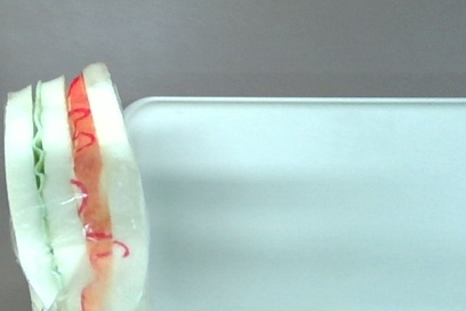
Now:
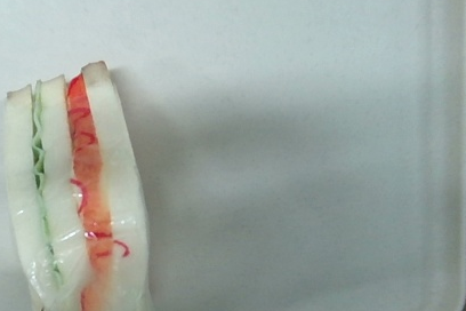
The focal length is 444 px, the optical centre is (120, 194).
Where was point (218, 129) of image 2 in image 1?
[414, 235]
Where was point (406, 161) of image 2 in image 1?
out of view
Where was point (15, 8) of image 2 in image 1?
[328, 148]
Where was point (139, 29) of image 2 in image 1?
[390, 173]
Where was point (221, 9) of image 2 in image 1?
[436, 173]
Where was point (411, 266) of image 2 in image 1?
out of view
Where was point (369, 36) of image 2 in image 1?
out of view
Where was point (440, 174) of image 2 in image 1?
out of view
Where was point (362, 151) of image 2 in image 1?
out of view
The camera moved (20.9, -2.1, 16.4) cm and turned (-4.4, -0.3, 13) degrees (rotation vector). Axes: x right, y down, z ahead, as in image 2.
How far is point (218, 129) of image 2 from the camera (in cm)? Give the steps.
In image 1: (414, 235)
Lens distortion: small
Without the rotation = (414, 235) rotated by (4.4, 0.3, -13) degrees = (416, 133)
Disparity in x = 416 - 218 = 198 px
Pixels from centre = 416 - 120 = 296 px
Depth = (focal length * move right - pixels from centre * move ahead) / disparity = (444 * 20.9 - 296 * 16.4) / 198 = (9279.6 - 4854.4) / 198 = 4425.2 / 198 = 22.3 cm
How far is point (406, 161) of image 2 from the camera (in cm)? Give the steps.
In image 1: out of view, so can't triangulate
Estimated depth: about 22.6 cm
